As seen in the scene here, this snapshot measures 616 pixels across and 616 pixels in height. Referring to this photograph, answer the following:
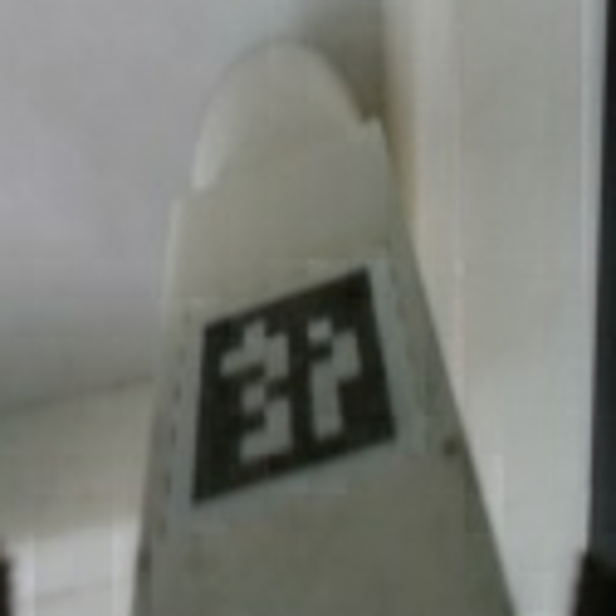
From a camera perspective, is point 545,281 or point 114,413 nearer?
point 545,281

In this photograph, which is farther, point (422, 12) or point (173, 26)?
point (173, 26)

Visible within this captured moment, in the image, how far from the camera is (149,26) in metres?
0.135

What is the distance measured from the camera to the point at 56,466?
0.461 ft

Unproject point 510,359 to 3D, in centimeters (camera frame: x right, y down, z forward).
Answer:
(3.3, 0.4, 12.9)

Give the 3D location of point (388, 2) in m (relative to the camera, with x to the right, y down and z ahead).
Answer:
(0.014, -0.029, 0.132)

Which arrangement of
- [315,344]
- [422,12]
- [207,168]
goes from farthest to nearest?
[207,168], [422,12], [315,344]

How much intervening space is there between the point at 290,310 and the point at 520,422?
0.055 m

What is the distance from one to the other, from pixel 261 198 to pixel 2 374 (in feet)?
0.227

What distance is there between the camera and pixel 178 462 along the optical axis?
0.266 feet

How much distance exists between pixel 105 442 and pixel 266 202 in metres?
0.053

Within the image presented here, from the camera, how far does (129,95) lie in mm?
138

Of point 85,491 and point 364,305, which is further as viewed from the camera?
point 85,491

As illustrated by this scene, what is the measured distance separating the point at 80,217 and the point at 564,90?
85 millimetres

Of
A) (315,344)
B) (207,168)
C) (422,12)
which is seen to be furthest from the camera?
(207,168)

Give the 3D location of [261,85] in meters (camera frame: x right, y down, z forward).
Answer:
(-0.008, -0.021, 0.130)

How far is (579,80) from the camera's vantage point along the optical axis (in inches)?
4.61

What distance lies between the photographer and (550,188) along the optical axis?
0.399 feet

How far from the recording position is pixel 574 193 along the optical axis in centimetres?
12.2

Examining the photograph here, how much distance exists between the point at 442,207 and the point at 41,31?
2.82 inches

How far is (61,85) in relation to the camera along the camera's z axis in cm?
13.6

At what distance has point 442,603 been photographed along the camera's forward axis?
66mm

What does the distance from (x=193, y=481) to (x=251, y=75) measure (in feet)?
0.206
